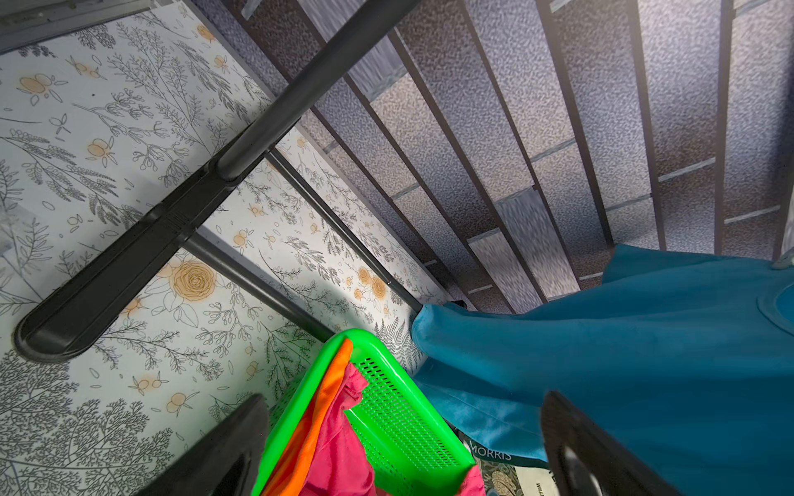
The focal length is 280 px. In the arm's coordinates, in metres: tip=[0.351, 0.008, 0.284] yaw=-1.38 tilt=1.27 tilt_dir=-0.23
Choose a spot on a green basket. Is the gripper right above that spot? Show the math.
Green basket: at (420, 460)
Where the gripper would land: (143, 428)
Error right in the image ≈ 0.357 m
Error up in the image ≈ -0.030 m
Image right, in the arm's axes = (cos(yaw), sin(yaw)) = (cos(-1.38), sin(-1.38)) = (0.190, -0.982)
Image up, in the arm's axes = (-sin(yaw), cos(yaw)) = (0.982, 0.190)
Move = error right * image right + error up * image up = 0.357 * (0.190, -0.982) + (-0.030) * (0.982, 0.190) = (0.038, -0.356) m
Goal = tip + move = (0.351, 0.008) + (0.038, -0.356) = (0.389, -0.348) m
Distance to move = sqrt(0.038^2 + (-0.356)^2) = 0.358 m
Lined up (within 0.02 m)? 0.358 >= 0.02, so no
